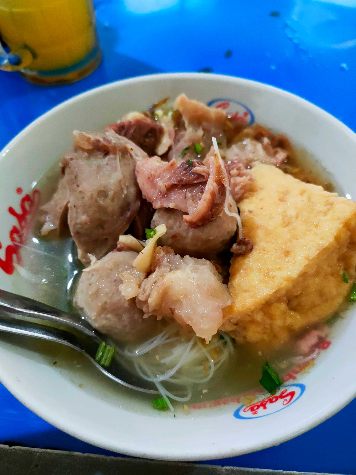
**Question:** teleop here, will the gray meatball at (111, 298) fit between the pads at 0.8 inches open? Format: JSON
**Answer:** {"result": false}

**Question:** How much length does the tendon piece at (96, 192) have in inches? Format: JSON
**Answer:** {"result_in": 2.4}

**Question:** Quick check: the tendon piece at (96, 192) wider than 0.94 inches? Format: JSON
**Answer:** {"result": true}

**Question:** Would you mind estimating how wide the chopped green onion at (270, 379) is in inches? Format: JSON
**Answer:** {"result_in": 0.3}

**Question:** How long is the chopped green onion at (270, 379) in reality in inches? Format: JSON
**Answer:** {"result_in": 0.6}

